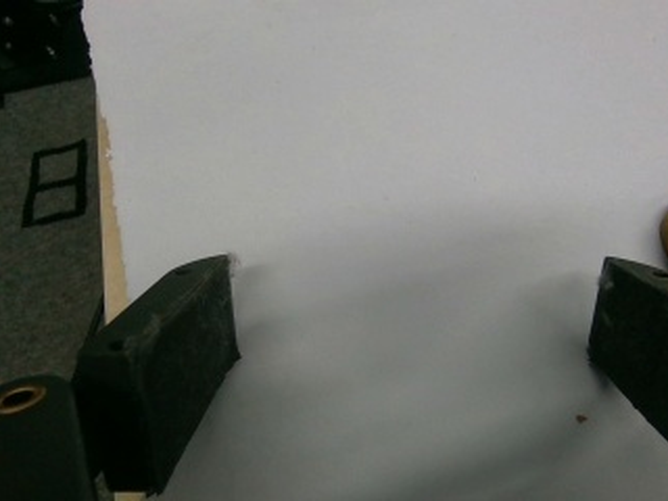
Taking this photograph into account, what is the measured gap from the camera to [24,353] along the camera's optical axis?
0.790 metres

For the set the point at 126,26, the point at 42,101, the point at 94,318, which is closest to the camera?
the point at 126,26

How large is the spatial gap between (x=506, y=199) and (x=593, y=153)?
3.1 cm

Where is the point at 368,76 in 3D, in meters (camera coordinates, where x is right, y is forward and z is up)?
(0.011, 0.144, 0.056)

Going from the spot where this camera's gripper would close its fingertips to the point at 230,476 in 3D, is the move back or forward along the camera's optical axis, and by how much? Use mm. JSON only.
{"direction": "back", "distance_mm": 18}

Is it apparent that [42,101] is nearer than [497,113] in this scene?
No

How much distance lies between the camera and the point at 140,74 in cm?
15.3

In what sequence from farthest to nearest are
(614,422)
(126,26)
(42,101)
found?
1. (42,101)
2. (126,26)
3. (614,422)

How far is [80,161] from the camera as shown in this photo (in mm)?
985

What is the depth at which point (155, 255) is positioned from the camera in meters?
0.119

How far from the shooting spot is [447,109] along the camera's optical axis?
13.5 centimetres

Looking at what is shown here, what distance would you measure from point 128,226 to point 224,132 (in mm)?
38

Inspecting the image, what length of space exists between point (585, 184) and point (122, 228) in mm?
125

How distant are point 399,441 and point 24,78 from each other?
4.340 ft

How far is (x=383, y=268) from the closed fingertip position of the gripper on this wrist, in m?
0.008

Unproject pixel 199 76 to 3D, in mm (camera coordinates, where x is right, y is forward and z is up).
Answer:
(-43, 150, 56)

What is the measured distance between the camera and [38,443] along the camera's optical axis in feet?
0.176

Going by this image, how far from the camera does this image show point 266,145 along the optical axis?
0.134 meters

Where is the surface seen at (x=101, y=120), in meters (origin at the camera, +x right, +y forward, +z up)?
(-0.070, 0.144, 0.040)

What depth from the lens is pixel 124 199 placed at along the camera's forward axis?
0.129 metres

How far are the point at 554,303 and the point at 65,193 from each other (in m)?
1.033

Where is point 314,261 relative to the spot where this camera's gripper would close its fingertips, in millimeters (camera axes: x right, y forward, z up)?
(-24, 3, 5)

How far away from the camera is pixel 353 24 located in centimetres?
15.6

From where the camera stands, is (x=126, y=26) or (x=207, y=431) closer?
(x=207, y=431)

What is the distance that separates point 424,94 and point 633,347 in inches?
3.77

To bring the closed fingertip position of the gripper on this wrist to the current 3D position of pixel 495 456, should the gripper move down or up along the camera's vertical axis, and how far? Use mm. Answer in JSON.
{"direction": "down", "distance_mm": 35}

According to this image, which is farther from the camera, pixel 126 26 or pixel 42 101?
pixel 42 101
